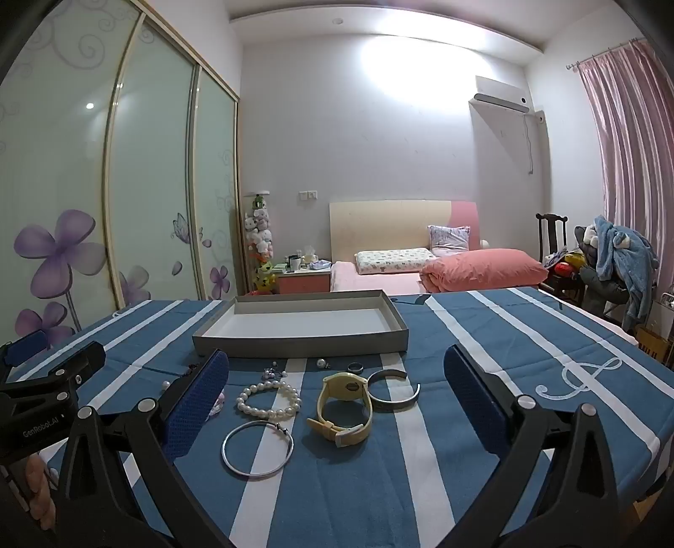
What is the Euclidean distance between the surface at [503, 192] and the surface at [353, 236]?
About 68.2 in

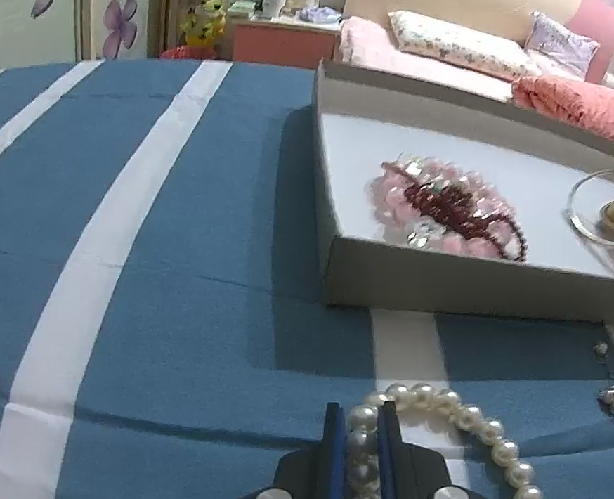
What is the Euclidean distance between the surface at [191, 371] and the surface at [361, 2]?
About 83.5 in

